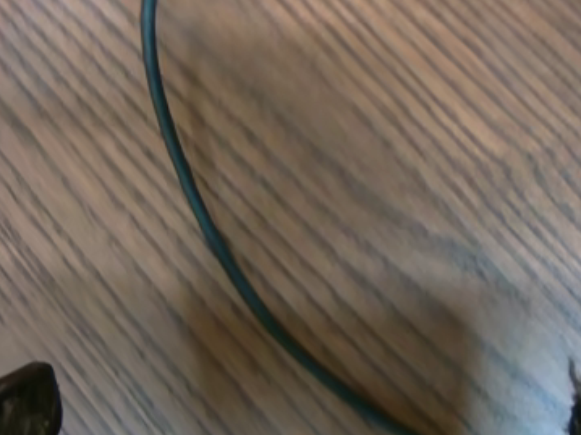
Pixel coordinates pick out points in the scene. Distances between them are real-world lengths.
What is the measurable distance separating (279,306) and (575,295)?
3.00 inches

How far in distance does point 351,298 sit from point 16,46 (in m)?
0.120

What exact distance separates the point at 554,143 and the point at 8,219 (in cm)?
15.0

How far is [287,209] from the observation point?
141mm

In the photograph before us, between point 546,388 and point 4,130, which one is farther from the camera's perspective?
point 4,130

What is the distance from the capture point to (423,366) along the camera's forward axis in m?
0.131

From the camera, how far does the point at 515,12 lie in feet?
0.471

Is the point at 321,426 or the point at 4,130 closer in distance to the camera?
the point at 321,426

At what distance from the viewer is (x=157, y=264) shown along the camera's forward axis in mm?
142

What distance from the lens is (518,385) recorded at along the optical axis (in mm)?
128

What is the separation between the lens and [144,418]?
0.136 metres

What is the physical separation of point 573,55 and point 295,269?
97 millimetres

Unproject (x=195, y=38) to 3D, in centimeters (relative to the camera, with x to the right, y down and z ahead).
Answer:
(-2.7, -5.1, 15.1)

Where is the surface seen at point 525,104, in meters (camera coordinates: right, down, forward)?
(0.064, -0.031, 0.139)

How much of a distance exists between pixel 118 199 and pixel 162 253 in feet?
0.064

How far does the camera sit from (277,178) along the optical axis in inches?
5.60

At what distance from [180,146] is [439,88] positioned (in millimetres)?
73

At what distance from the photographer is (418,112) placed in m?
0.142

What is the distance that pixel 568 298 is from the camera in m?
0.130

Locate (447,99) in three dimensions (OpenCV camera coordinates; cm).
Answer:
(4.3, -3.2, 14.1)
